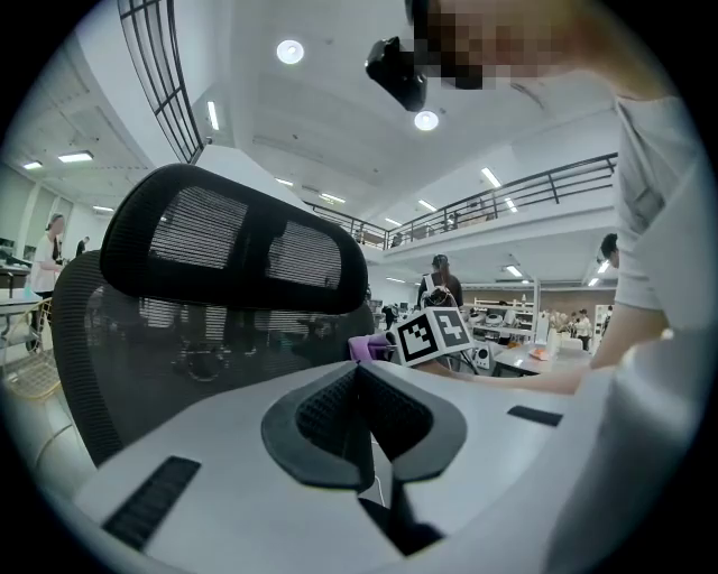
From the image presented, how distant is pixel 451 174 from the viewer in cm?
451.1

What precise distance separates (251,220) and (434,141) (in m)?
5.674

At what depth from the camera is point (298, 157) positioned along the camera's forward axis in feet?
17.005

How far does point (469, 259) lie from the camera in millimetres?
3913

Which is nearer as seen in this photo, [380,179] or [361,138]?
[361,138]

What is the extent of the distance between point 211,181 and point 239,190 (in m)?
0.040

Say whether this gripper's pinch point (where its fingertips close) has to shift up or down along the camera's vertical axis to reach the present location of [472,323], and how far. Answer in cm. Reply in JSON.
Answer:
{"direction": "down", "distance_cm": 72.3}

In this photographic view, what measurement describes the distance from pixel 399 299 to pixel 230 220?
27.244 feet

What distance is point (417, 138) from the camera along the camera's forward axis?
3.810 m

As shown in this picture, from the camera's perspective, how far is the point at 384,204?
686.4 centimetres

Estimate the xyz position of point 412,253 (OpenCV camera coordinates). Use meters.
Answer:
(1.586, -0.789, 4.598)

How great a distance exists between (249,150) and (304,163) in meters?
2.092

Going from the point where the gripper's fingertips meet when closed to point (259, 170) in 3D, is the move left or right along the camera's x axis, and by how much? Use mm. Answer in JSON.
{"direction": "left", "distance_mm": 1895}

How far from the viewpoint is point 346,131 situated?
4.066m

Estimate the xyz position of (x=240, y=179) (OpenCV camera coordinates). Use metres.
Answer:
(-2.164, -1.918, 2.527)

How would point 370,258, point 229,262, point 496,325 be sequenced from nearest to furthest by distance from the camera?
point 229,262
point 496,325
point 370,258

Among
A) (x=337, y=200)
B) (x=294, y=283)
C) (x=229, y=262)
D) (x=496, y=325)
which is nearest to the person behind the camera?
(x=229, y=262)

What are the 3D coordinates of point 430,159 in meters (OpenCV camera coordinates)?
(2.263, -3.732, 4.256)

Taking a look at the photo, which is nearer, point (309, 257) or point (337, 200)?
point (309, 257)

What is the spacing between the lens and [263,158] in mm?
5186

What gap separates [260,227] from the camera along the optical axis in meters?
0.208

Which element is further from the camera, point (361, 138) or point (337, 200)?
point (337, 200)

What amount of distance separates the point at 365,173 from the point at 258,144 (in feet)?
13.293

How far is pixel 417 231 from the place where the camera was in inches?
193.89

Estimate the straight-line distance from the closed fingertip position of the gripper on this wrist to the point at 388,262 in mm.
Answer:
5622

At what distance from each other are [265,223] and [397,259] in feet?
17.016

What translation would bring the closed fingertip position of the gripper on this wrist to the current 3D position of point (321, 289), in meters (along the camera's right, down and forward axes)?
(-0.064, -0.040, 0.161)
